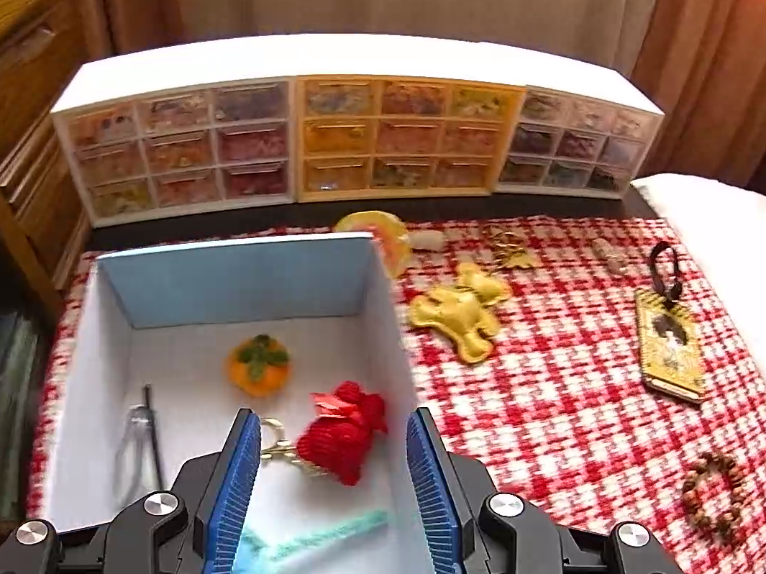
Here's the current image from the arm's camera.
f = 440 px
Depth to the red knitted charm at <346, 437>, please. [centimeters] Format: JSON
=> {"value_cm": 21.0}
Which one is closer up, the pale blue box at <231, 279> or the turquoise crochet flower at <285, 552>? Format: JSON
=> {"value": "turquoise crochet flower"}
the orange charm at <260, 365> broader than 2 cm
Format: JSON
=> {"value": true}
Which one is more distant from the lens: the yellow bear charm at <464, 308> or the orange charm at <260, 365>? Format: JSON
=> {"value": "yellow bear charm"}
